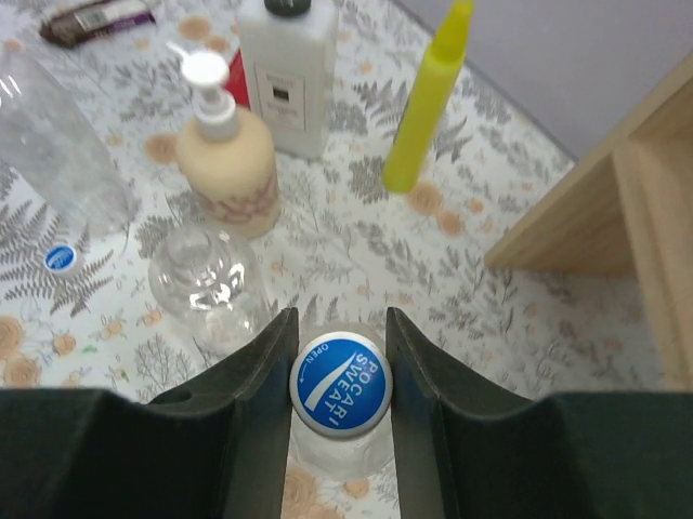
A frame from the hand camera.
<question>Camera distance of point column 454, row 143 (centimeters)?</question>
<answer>49.8 centimeters.</answer>
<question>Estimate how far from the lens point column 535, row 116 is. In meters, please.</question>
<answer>Roughly 0.537 meters.</answer>
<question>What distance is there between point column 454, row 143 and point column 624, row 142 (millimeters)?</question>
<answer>The distance is about 264 millimeters.</answer>
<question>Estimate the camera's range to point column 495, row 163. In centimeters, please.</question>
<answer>I'd estimate 49.3 centimeters.</answer>
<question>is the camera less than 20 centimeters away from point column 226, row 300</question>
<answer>no</answer>
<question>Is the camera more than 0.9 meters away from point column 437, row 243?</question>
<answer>no</answer>
